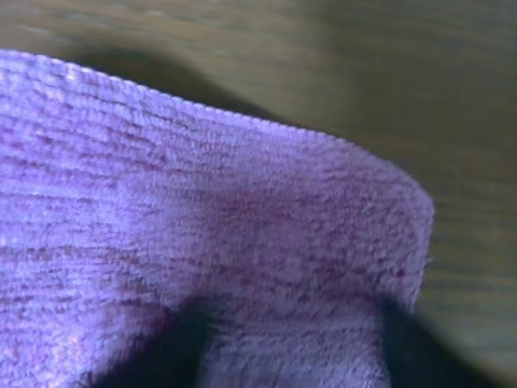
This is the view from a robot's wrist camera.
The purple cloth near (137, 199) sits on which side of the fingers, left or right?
Left.

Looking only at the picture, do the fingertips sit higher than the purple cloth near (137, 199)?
No.

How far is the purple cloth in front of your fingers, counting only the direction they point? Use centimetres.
1.1 centimetres.

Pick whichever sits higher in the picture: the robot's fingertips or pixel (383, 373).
The robot's fingertips.

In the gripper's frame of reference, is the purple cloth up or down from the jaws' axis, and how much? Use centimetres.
Up 3.1 centimetres.

